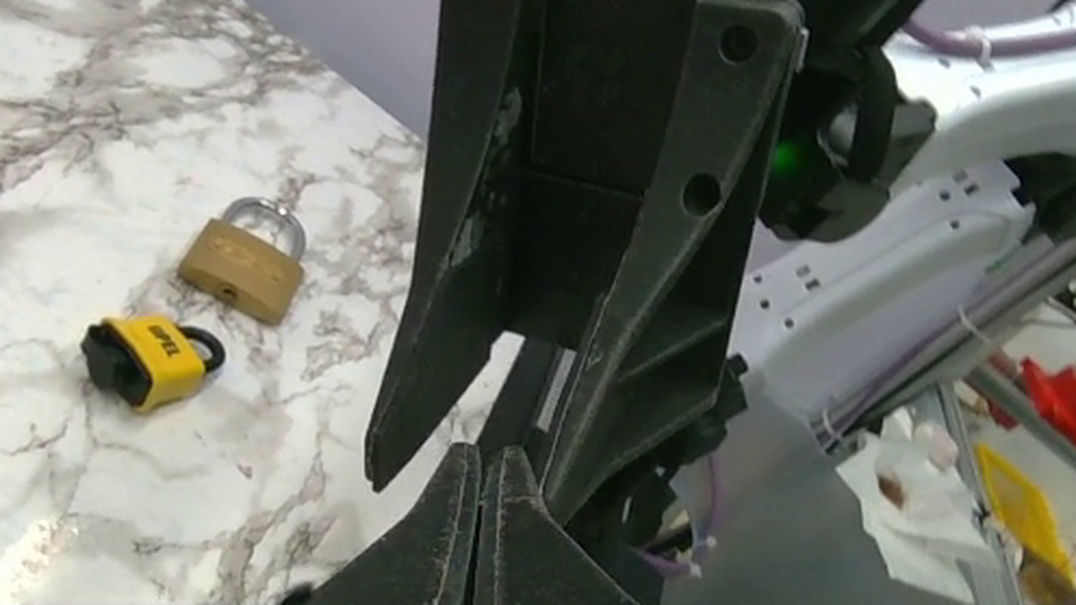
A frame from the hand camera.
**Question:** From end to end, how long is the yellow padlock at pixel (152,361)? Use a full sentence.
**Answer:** Tip to tip, the yellow padlock at pixel (152,361) measures about 71 millimeters.

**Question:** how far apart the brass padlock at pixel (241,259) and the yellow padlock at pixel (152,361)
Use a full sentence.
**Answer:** Going straight from the brass padlock at pixel (241,259) to the yellow padlock at pixel (152,361) covers 115 millimeters.

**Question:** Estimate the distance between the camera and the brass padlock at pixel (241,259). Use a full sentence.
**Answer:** The brass padlock at pixel (241,259) lies at roughly 518 millimeters from the camera.

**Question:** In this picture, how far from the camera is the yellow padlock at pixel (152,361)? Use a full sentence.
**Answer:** In camera coordinates, the yellow padlock at pixel (152,361) has a depth of 422 millimeters.

